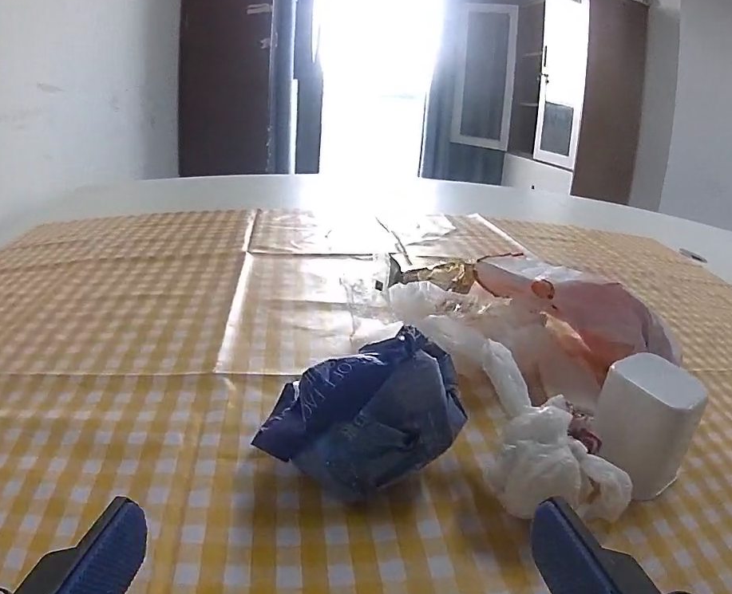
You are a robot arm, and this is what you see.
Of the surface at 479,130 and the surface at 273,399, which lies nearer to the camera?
The surface at 273,399
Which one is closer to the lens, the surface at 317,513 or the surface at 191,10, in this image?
The surface at 317,513
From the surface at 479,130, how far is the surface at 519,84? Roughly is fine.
48 centimetres
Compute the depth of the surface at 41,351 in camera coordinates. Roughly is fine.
32 centimetres
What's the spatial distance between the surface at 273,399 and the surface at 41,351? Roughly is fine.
20 centimetres
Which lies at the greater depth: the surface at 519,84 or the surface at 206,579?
The surface at 519,84
